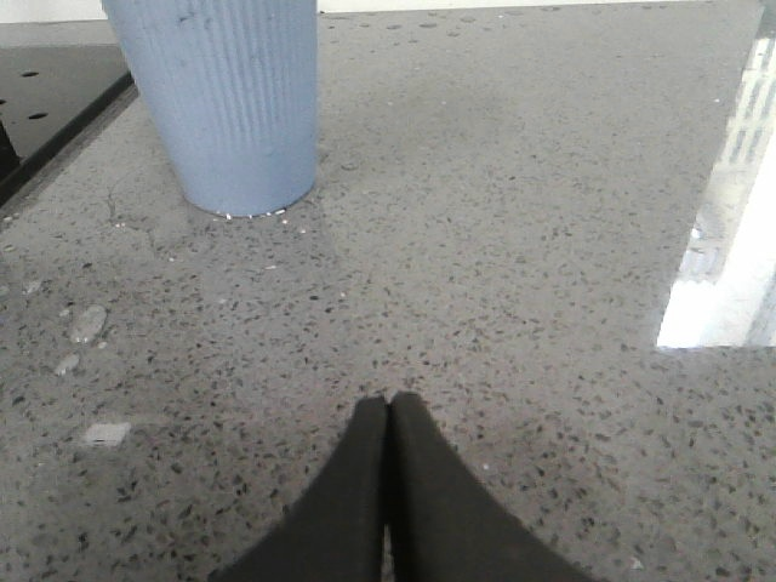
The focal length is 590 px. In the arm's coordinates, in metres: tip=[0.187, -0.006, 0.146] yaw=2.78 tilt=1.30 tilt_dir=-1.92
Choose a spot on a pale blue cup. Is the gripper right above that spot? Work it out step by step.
Pale blue cup: pixel (232, 102)
Spot straight below the gripper: (405, 527)
Gap right in the picture ≈ -0.051 m
Gap up in the picture ≈ 0.129 m
Picture right, in the arm's axes = (cos(yaw), sin(yaw)) = (cos(2.78), sin(2.78)) = (-0.935, 0.354)
Picture up, in the arm's axes = (-sin(yaw), cos(yaw)) = (-0.354, -0.935)
Move = gap right · picture right + gap up · picture up = -0.051 · (-0.935, 0.354) + 0.129 · (-0.354, -0.935) = (0.002, -0.139) m
Target = tip + move = (0.187, -0.006) + (0.002, -0.139) = (0.189, -0.145) m
Distance to move = √(0.002² + (-0.139)²) = 0.139 m
Lined up (within 0.02 m)? 0.139 ≥ 0.02, so no
